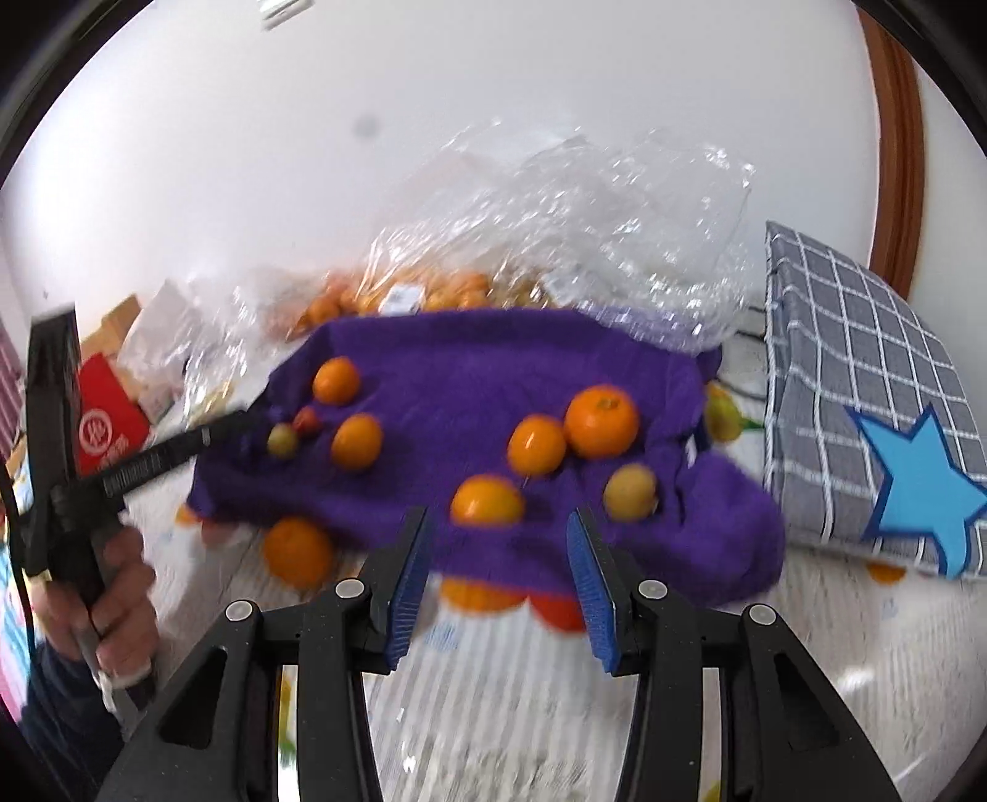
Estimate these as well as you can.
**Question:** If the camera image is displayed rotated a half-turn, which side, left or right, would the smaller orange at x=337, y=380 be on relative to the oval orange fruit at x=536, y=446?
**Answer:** right

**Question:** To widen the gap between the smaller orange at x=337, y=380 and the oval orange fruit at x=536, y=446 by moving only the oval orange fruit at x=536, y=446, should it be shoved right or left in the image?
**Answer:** right

